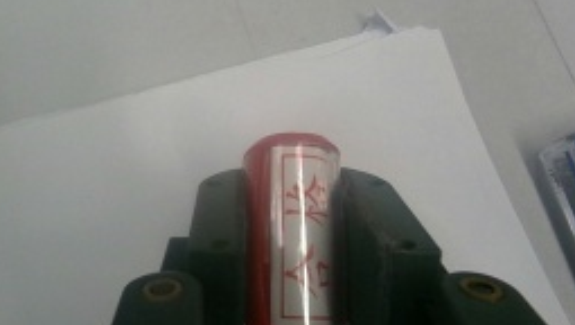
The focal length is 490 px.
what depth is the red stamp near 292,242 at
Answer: roughly 8.9 cm
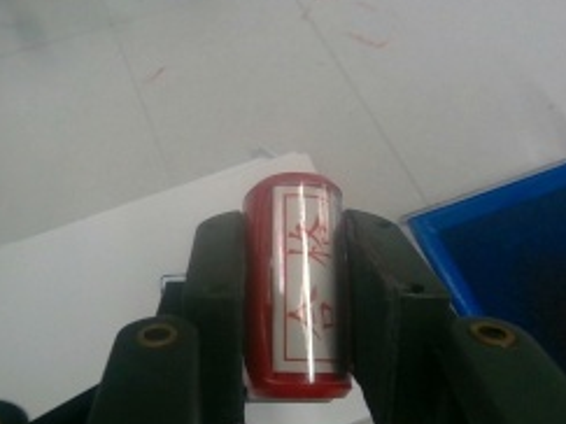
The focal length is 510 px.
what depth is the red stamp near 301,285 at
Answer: roughly 9.0 cm
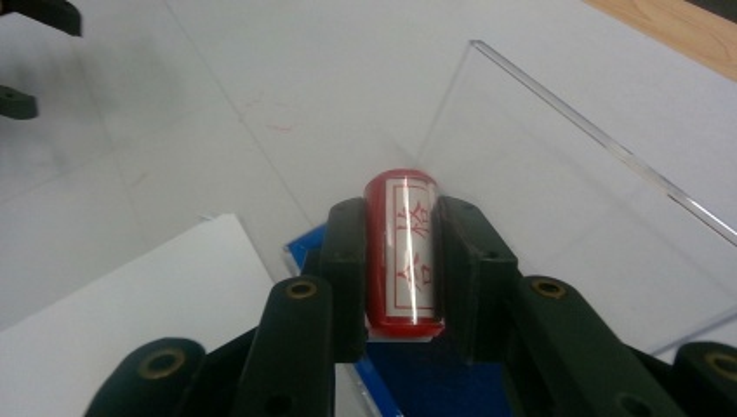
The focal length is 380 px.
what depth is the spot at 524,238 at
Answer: roughly 21.4 cm
